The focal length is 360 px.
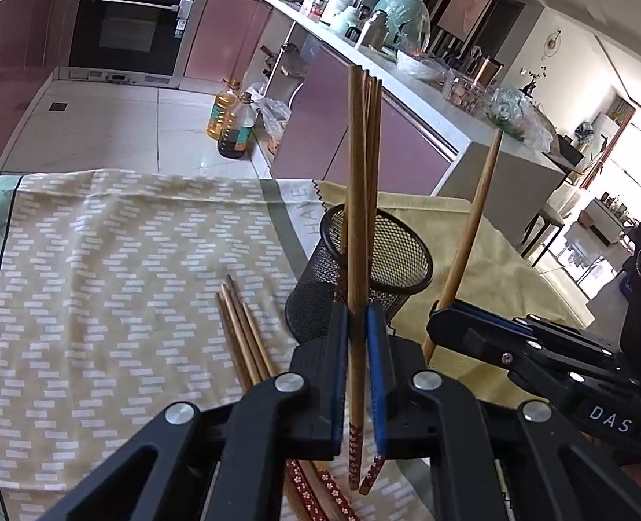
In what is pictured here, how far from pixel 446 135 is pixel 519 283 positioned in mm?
415

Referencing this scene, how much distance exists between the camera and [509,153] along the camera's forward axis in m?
0.79

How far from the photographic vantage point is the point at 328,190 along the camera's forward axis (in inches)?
17.71

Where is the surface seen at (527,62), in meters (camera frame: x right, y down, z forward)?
(2.735, -2.589, 3.614)

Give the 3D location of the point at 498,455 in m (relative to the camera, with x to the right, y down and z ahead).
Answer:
(0.040, 0.047, 0.067)

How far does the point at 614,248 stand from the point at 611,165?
8.931ft

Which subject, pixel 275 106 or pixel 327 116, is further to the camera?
pixel 275 106

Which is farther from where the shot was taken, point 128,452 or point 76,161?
point 76,161

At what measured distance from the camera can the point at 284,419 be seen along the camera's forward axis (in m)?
0.08

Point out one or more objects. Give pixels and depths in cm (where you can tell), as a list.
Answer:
- black built-in oven [132,24]: 161.1 cm
- chopstick [356,253]
- white tiled floor [120,125]: 158.9 cm

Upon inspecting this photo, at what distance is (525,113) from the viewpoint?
961 millimetres

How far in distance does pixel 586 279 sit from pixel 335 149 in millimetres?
3950

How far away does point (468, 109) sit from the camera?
932 millimetres

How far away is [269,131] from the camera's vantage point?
163.6 centimetres

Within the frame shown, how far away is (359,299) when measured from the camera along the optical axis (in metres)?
0.12

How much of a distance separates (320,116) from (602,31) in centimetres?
413.2

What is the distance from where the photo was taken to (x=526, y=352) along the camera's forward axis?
13.4 centimetres

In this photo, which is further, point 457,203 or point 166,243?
point 457,203
